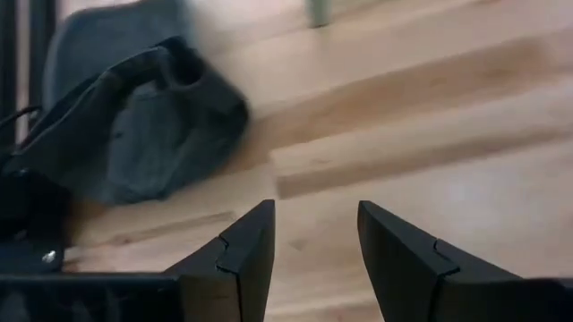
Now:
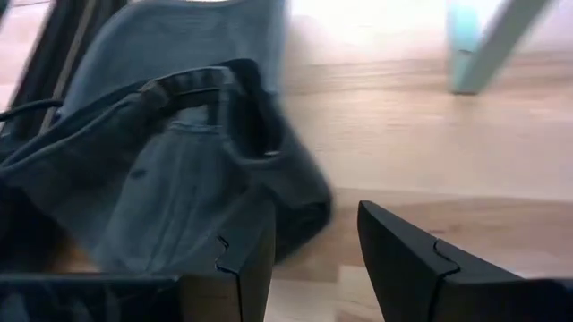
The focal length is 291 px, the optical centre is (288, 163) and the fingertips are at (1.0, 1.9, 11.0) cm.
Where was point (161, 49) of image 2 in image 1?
[103, 47]
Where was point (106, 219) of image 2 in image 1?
[104, 171]
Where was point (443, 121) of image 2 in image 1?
[310, 47]
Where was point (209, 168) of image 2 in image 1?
[171, 118]
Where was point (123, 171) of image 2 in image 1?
[103, 140]
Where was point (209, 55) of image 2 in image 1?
[142, 42]
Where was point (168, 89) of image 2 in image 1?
[121, 74]
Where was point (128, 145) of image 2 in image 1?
[102, 122]
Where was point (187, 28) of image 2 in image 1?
[118, 26]
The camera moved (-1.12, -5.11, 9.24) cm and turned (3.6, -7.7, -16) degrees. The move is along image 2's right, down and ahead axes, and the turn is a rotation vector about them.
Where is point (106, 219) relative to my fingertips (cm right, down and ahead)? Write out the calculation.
Same point in image 1: (104, 171)
Lens distortion: small
Corrected for the turn = (104, 171) rotated by (-3.6, 7.7, 16) degrees = (157, 146)
Shift in y = 146 − 219 = -73 px
Pixels from centre = 146 − 163 = -17 px
Depth = (focal length × move down − pixels from centre × move ahead) ÷ shift = (291 × (-5.11) − (-17) × 9.24) ÷ (-73) = (-1487.01 − (-157.08)) ÷ (-73) = -1329.93 ÷ (-73) = 18.2 cm
Right of the camera ≈ -11.5 cm
Down from the camera ≈ 3.6 cm
From the fingertips = (right, down, depth) − fingertips = (-11.5, 3.6, 18.2) − (1.0, 1.9, 11.0) = (-12.5, 1.7, 7.2) cm
Between the fingers? no
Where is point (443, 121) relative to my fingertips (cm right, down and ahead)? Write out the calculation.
Same point in image 1: (310, 47)
Lens distortion: small
Corrected for the turn = (310, 47) rotated by (-3.6, 7.7, 16) degrees = (378, 81)
Shift in x = 378 − 443 = -65 px
Pixels from centre = 378 − 288 = 90 px
Depth = (focal length × move right − pixels from centre × move ahead) ÷ shift = (291 × (-1.12) − 90 × 9.24) ÷ (-65) = (-325.92 − 831.6) ÷ (-65) = -1157.52 ÷ (-65) = 17.8 cm
Right of the camera = (x − centre x) × depth ÷ focal length = (443 − 288) × 17.8 ÷ 291 = 9.5 cm
Down from the camera = (y − centre y) × depth ÷ focal length = (121 − 163) × 17.8 ÷ 291 = -2.6 cm
From the fingertips = (right, down, depth) − fingertips = (9.5, -2.6, 17.8) − (1.0, 1.9, 11.0) = (8.5, -4.5, 6.8) cm
Between the fingers? no
